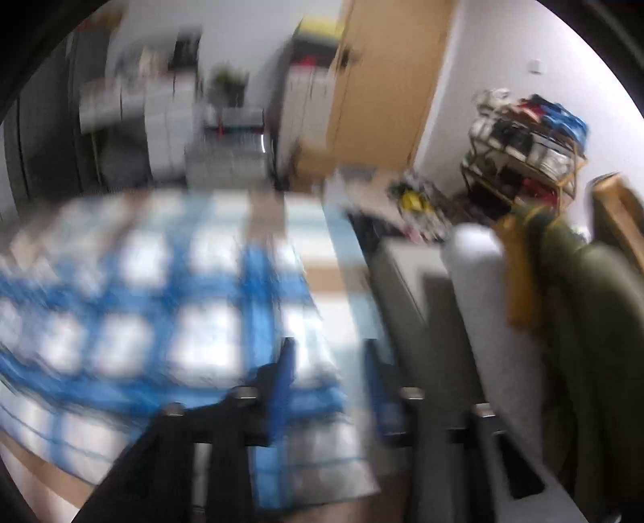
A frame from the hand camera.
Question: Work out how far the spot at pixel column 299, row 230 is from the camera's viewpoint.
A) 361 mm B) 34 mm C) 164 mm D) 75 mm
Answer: A) 361 mm

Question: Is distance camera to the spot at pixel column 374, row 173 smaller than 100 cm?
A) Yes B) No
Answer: B) No

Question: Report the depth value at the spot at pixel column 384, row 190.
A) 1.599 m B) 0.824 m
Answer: A) 1.599 m

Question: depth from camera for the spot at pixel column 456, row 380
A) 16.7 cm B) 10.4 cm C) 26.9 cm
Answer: A) 16.7 cm

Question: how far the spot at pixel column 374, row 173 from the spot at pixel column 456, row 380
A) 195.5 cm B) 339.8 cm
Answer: A) 195.5 cm

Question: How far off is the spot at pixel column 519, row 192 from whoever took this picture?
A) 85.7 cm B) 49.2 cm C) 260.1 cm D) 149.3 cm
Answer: A) 85.7 cm

